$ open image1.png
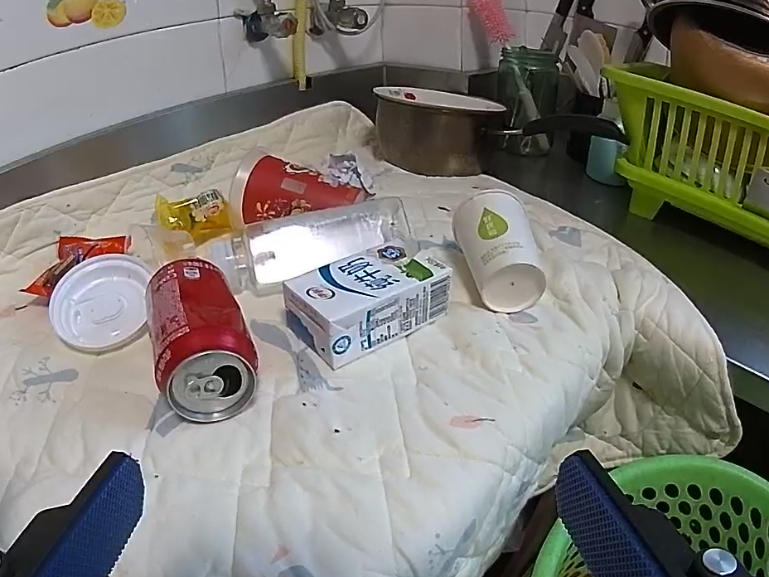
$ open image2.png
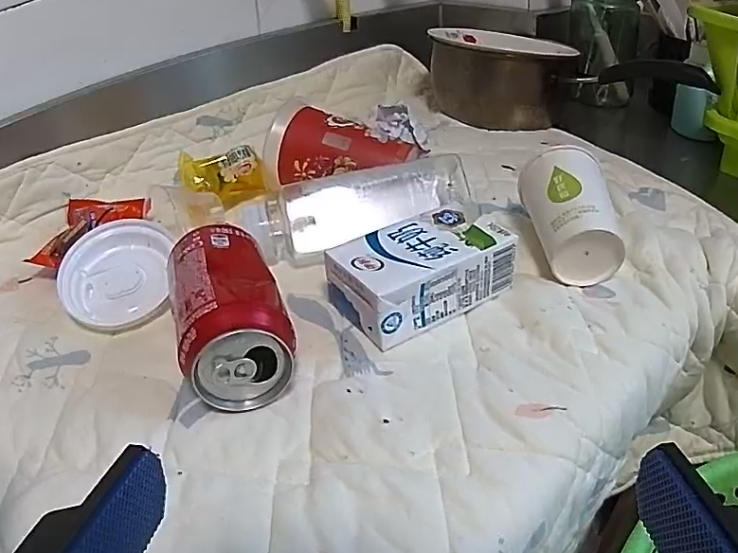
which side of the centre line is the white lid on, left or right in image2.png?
left
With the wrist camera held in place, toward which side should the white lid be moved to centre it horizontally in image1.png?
right
